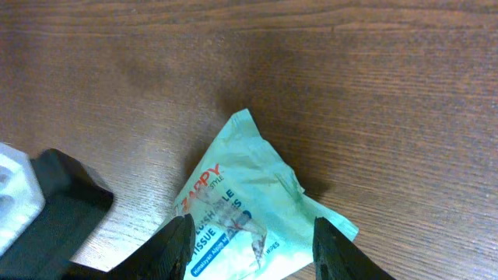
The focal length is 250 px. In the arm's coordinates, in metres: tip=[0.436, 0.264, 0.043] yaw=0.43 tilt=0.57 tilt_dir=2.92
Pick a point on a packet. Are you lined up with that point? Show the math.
Packet: at (244, 201)
Spot straight below the gripper: (273, 208)
Gap right in the image ≈ -0.013 m
Gap up in the image ≈ 0.003 m
Image right, in the arm's axes = (cos(yaw), sin(yaw)) = (cos(0.43), sin(0.43)) = (0.909, 0.417)
Image up, in the arm's axes = (-sin(yaw), cos(yaw)) = (-0.417, 0.909)
Move = gap right * image right + gap up * image up = -0.013 * (0.909, 0.417) + 0.003 * (-0.417, 0.909) = (-0.013, -0.003) m
Target = tip + move = (0.436, 0.264) + (-0.013, -0.003) = (0.423, 0.261) m
Length of the move = sqrt((-0.013)^2 + (-0.003)^2) = 0.013 m
Lined up (within 0.02 m)? 0.013 < 0.02, so yes
